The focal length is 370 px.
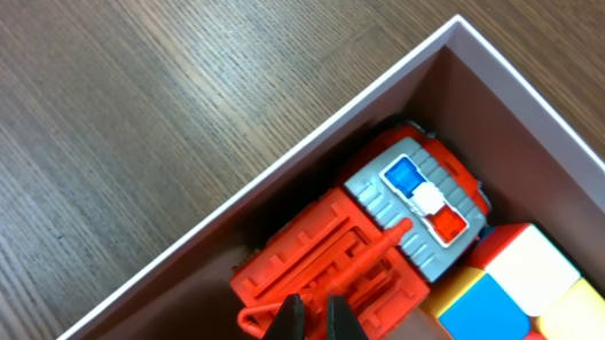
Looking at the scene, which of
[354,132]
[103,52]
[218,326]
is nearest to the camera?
[354,132]

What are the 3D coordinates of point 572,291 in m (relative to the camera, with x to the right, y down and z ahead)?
(0.093, 0.042, 0.123)

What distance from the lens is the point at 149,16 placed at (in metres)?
0.206

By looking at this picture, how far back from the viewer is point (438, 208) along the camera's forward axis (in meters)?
0.107

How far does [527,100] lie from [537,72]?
0.120m

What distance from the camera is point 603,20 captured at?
0.192 meters

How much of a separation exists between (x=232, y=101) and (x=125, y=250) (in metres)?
0.092

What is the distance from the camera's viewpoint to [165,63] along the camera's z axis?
0.660ft

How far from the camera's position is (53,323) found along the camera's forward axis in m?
0.183

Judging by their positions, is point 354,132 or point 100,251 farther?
point 100,251

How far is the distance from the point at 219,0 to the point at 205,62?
3.6cm

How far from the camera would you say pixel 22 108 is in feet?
0.661

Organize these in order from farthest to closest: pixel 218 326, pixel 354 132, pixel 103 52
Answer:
pixel 103 52
pixel 218 326
pixel 354 132

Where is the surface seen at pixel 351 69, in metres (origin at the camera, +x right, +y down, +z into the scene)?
(0.026, -0.053, 0.195)

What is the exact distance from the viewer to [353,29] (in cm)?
19.9

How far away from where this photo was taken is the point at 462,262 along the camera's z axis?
0.461 ft

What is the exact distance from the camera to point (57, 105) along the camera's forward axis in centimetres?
20.1

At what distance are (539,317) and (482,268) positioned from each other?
0.081 feet

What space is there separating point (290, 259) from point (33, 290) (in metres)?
0.153

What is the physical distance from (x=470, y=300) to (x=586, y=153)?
0.061 meters

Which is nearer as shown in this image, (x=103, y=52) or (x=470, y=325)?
(x=470, y=325)

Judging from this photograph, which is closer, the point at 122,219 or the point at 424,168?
the point at 424,168

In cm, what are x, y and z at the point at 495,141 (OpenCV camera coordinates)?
(6.2, -0.9, 11.7)
